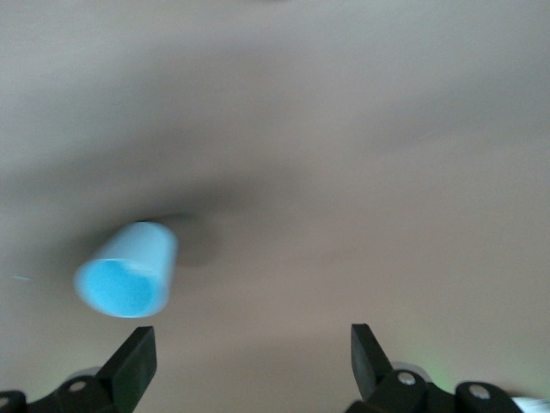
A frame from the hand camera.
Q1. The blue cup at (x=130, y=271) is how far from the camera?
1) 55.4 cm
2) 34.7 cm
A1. 2

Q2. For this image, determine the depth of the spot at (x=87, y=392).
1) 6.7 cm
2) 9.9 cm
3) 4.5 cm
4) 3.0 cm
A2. 2

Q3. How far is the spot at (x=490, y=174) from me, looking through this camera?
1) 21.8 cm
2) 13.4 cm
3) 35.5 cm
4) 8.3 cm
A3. 3

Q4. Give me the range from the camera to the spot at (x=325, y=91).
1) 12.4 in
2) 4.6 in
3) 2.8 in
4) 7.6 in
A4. 1

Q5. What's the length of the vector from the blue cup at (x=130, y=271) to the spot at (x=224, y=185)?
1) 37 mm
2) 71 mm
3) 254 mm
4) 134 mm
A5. 4

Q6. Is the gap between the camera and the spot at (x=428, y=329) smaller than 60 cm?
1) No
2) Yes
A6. 2

